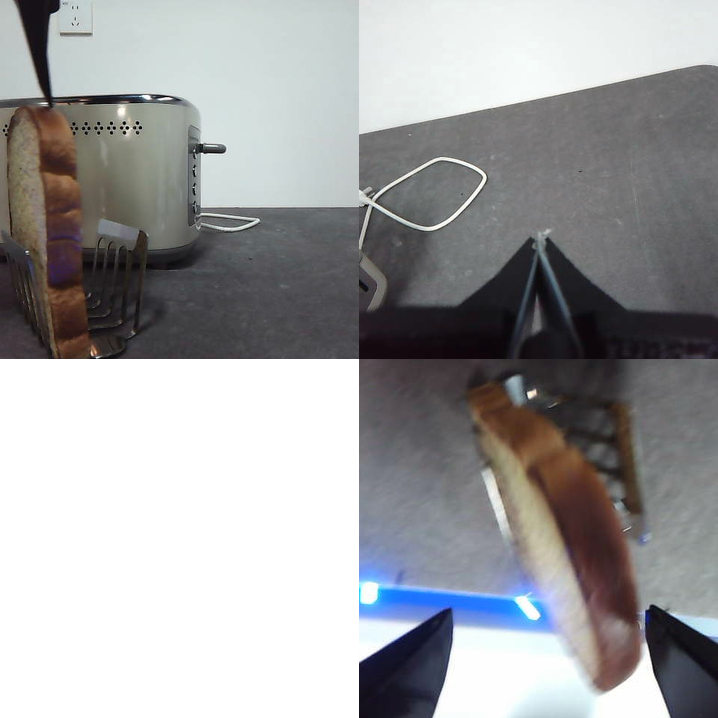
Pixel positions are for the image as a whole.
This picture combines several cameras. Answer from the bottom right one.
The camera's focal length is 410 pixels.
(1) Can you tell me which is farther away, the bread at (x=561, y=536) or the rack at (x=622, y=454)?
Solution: rack
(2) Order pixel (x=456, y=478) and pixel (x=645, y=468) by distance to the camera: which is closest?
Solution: pixel (x=456, y=478)
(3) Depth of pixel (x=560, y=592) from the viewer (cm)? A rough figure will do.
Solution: 17
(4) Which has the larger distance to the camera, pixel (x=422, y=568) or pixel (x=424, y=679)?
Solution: pixel (x=422, y=568)
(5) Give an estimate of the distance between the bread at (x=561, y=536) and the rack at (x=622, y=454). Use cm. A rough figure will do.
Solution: 15
